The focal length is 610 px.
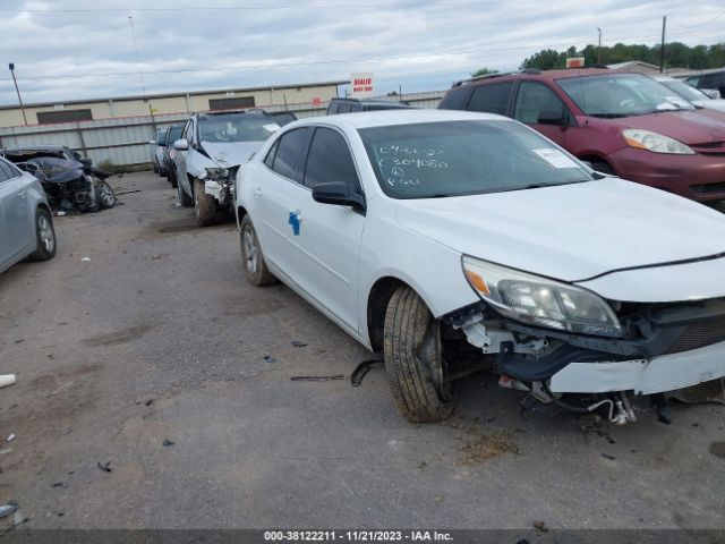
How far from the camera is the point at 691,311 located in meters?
2.64

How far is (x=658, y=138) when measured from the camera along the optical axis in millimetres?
6305

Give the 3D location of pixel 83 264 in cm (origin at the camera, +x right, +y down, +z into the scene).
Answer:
(-373, -10, 816)

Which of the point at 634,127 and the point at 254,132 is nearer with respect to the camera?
the point at 634,127

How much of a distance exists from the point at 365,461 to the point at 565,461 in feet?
3.22

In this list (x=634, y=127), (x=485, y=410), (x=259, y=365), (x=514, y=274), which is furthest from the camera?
(x=634, y=127)

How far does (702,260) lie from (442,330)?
50.4 inches

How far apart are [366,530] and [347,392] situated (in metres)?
1.31

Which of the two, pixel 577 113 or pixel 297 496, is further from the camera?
pixel 577 113

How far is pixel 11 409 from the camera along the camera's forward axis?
394 cm

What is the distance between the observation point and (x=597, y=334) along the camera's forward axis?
2.63 meters

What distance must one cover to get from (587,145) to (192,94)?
34927mm

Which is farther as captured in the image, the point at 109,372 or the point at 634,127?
the point at 634,127

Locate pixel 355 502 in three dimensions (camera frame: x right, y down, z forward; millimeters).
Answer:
(-33, 1047, 2773)

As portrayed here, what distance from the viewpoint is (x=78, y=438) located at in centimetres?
350

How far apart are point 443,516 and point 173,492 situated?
1289mm

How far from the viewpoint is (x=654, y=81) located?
7.98m

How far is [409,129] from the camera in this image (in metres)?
4.31

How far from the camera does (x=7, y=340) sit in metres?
5.32

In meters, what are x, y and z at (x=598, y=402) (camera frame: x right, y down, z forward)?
(1.09, 0.61, 2.82)

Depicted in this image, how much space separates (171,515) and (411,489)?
1.10 metres

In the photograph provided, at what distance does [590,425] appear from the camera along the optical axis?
3260mm

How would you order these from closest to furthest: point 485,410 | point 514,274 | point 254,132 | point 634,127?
1. point 514,274
2. point 485,410
3. point 634,127
4. point 254,132
